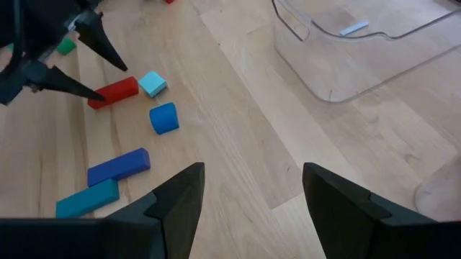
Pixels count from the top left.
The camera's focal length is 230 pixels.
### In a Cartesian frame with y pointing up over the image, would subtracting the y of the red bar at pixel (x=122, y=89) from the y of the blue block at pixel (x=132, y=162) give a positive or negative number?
negative

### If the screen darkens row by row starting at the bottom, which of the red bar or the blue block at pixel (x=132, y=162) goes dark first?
the blue block

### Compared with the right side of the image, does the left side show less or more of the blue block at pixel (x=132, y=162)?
more

